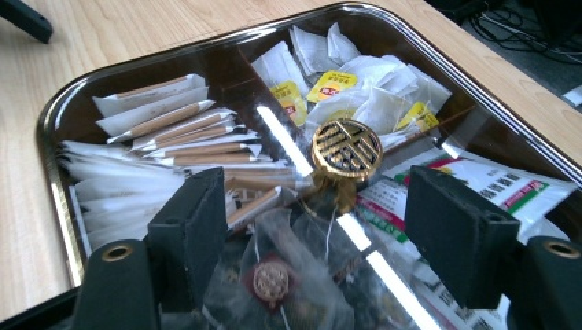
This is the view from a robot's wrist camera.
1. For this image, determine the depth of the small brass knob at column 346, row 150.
The camera is 13.6 centimeters from the small brass knob at column 346, row 150.
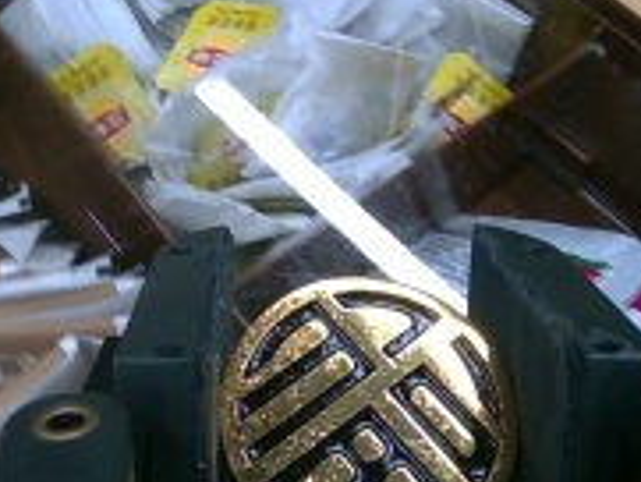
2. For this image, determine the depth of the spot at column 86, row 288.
The camera is 15.8 centimeters from the spot at column 86, row 288.
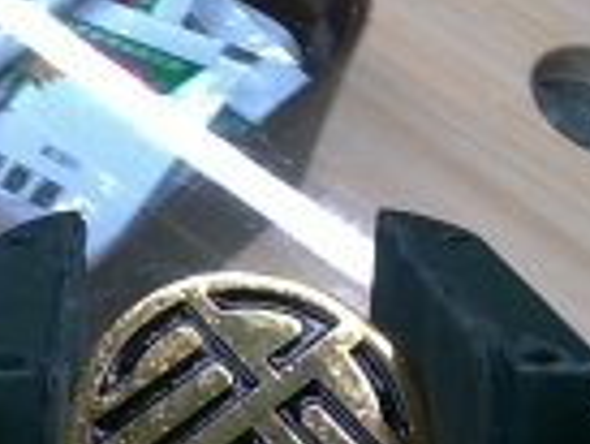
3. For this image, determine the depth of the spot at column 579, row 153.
The camera is 31.4 centimeters from the spot at column 579, row 153.
